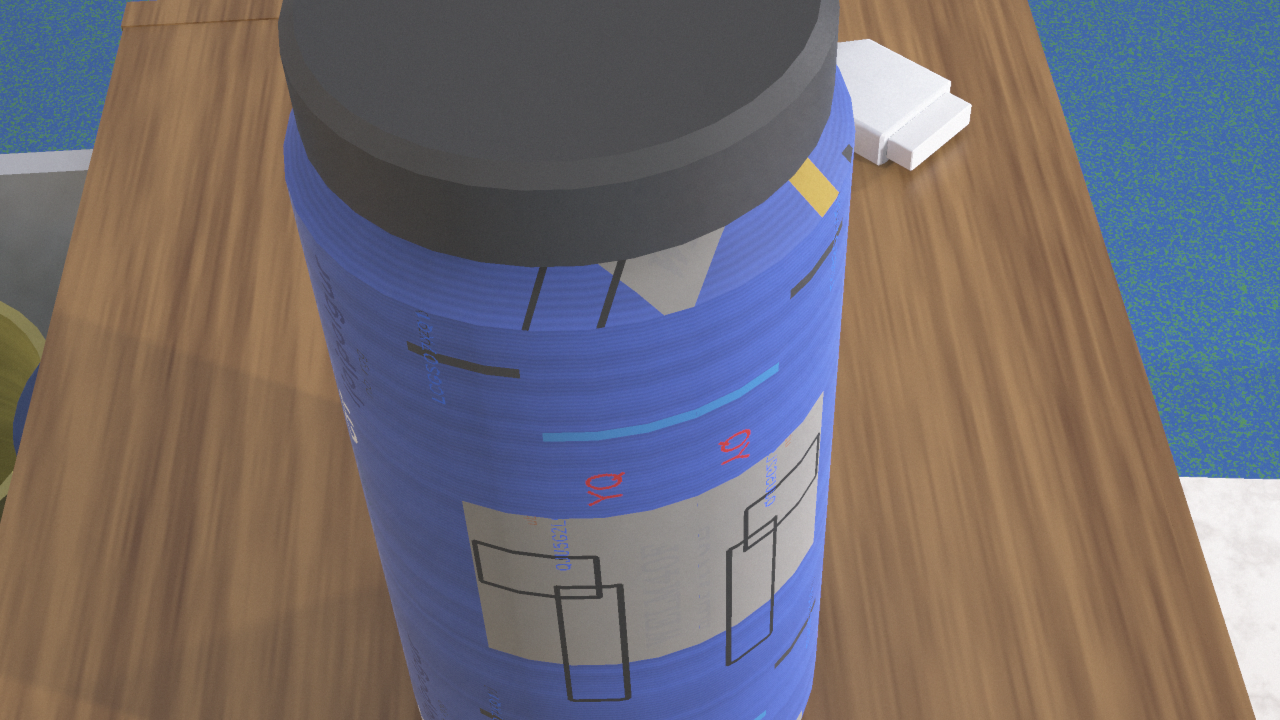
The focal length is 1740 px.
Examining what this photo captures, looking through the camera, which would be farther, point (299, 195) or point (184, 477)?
point (184, 477)

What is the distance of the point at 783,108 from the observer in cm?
18.3

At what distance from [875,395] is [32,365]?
0.210 m

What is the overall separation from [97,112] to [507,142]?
6.360 ft

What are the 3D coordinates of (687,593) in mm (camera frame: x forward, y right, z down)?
(229, 6, 31)

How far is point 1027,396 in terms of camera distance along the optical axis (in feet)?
1.112

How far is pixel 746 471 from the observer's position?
0.712ft

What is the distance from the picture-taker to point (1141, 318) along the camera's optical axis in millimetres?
1731

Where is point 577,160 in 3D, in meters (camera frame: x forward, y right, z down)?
(0.176, -0.006, -0.020)

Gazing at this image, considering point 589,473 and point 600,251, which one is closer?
point 600,251

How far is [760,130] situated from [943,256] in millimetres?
191

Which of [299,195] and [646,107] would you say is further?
[299,195]

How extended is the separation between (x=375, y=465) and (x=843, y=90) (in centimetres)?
7.7

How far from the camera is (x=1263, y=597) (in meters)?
0.605

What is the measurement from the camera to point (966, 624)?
30.5 centimetres

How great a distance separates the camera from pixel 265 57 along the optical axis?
41.8cm

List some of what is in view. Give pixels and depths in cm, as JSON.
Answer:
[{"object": "plug", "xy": [897, 105], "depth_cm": 38.4}]

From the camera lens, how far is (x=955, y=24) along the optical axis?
41.7cm
